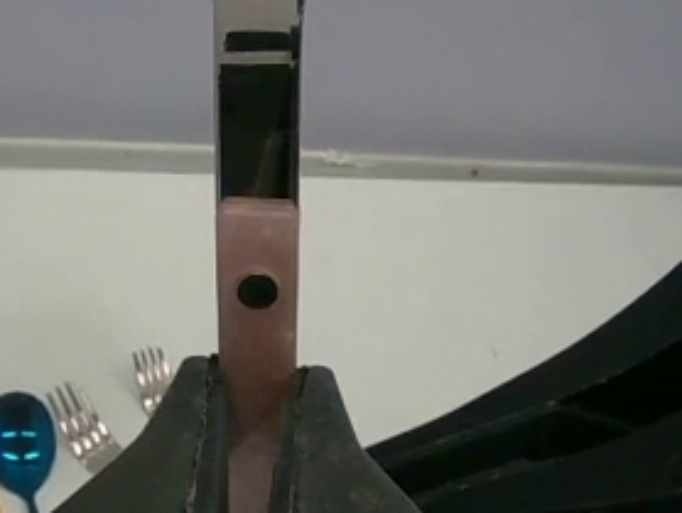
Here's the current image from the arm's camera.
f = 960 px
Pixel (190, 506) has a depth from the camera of 9.4 cm.
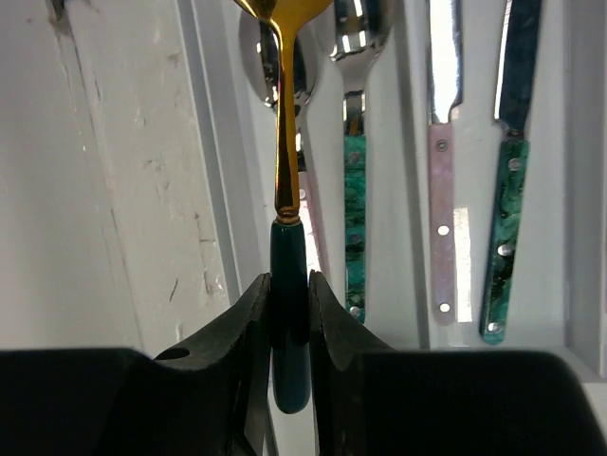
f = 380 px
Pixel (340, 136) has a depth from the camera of 21.8 cm.
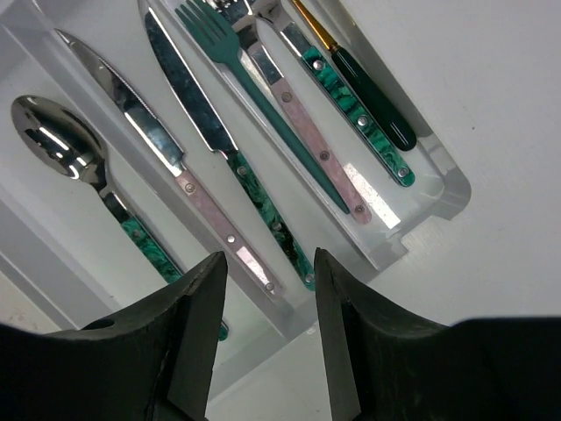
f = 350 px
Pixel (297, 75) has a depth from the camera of 23.1 cm.
